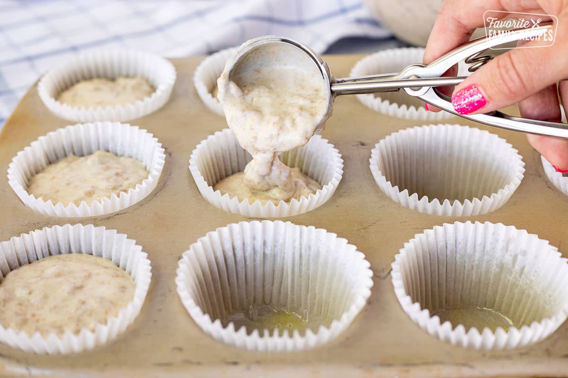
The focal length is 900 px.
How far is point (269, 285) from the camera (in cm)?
33.3
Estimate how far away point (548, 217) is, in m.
0.329
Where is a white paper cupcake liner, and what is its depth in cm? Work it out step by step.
Pixel: (272, 281)
Edge pixels: (175, 280), (371, 283)
Size in the image = sqrt((371 - 175)**2 + (283 - 280)**2) = 196 px
Actual size ~ 7.0 cm
Depth = focal length * actual size / size in the image = 900 * 7.0 / 196 = 32.1 cm
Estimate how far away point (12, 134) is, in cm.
37.5
